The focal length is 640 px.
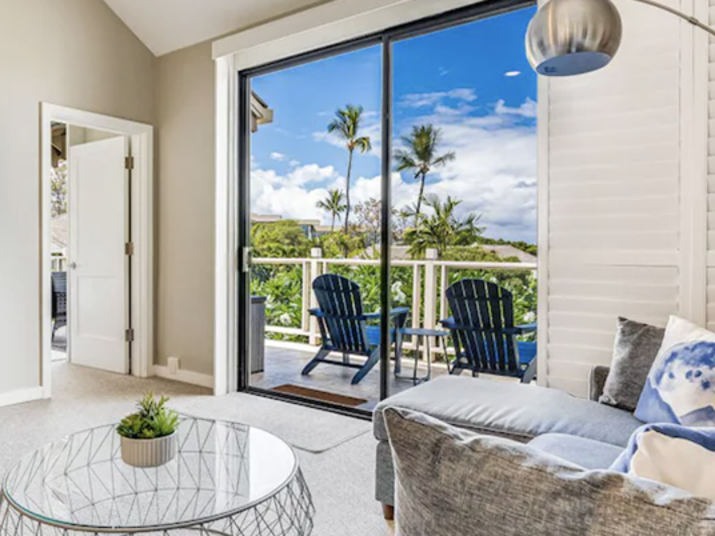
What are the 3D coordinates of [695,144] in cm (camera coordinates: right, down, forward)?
(136, -49, 280)

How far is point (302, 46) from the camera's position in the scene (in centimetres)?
426

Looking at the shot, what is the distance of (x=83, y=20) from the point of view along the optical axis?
4421 millimetres

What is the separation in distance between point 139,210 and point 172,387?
1413mm

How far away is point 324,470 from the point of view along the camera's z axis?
116 inches

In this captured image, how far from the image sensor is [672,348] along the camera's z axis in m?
2.19

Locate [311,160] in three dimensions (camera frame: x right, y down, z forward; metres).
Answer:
(-0.39, -0.84, 5.09)

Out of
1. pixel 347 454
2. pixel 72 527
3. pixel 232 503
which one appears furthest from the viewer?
pixel 347 454

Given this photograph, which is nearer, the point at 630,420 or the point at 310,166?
the point at 630,420

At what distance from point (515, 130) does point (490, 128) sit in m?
0.19

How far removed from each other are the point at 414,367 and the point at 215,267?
1628mm

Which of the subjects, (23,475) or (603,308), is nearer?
(23,475)

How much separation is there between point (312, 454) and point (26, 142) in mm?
2770

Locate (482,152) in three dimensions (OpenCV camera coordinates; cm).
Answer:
(92, -86, 504)

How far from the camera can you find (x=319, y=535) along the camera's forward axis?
2.24 meters

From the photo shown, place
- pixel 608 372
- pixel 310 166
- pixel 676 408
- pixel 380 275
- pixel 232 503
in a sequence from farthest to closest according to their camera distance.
pixel 310 166, pixel 380 275, pixel 608 372, pixel 676 408, pixel 232 503

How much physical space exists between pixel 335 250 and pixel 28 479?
3406 millimetres

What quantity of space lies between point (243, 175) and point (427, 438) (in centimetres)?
398

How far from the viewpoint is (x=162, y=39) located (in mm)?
4750

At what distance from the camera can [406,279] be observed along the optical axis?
5.28 m

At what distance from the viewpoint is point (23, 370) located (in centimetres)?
403

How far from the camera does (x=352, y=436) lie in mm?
3498

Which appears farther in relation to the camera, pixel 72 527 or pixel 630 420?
pixel 630 420
